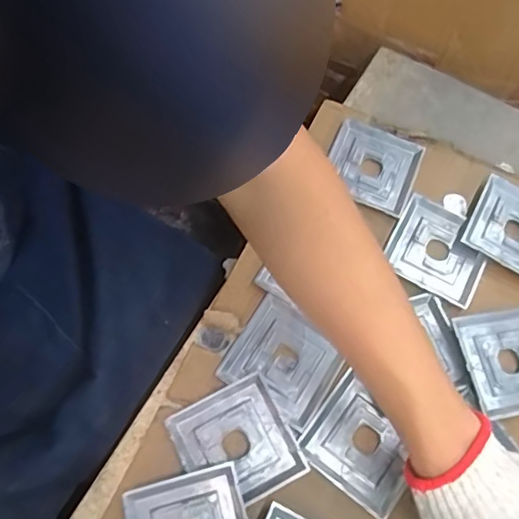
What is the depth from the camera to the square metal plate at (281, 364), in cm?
48.0
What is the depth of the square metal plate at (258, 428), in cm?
44.6
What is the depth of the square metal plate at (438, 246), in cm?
53.2
